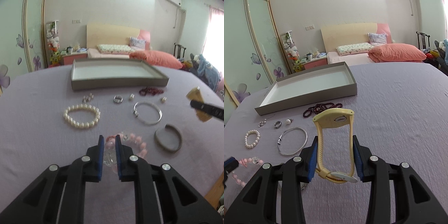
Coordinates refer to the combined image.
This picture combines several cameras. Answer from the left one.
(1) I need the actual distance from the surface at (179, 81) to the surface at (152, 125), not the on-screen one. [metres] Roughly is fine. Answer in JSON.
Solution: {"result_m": 0.38}
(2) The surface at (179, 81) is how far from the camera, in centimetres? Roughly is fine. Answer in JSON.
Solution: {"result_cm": 43}
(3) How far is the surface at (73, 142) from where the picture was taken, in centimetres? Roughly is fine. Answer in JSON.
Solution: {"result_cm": 17}
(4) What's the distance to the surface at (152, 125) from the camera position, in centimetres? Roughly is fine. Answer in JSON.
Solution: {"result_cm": 21}
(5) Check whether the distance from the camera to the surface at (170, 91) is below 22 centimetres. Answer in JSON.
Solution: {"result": false}
